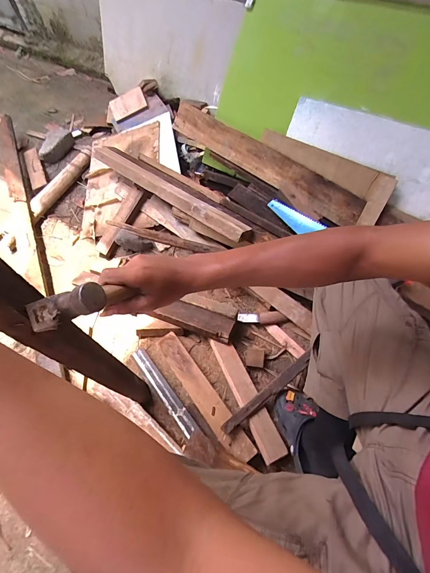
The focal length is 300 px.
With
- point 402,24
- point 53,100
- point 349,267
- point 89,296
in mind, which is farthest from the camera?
point 53,100

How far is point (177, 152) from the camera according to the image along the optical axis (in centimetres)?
123.5

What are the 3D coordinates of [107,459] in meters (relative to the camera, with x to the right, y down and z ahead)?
(-0.065, 0.104, 0.183)

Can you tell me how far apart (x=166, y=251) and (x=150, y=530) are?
0.991m

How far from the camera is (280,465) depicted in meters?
0.757

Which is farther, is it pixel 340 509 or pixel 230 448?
pixel 230 448

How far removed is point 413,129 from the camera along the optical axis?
2.783 ft

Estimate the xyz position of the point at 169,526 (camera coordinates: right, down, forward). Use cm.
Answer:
(-2.6, 13.7, 17.4)

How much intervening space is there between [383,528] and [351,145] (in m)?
0.908

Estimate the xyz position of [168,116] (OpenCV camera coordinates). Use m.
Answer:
(-0.191, -0.697, 1.219)

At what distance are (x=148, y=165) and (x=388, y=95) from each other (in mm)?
833

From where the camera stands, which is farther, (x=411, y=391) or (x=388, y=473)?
(x=411, y=391)

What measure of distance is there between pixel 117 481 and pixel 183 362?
691mm

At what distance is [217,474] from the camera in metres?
0.453

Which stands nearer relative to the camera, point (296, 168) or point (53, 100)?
point (296, 168)

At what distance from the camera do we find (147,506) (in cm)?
17.6

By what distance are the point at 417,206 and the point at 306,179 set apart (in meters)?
0.325

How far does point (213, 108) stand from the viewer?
1.308 metres

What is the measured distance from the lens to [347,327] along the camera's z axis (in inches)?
23.99

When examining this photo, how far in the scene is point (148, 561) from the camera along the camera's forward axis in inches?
6.43

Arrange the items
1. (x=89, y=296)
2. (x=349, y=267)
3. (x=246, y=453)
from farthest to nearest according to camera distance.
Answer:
1. (x=246, y=453)
2. (x=349, y=267)
3. (x=89, y=296)

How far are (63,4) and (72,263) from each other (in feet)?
4.954

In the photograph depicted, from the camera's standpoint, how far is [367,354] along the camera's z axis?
560mm
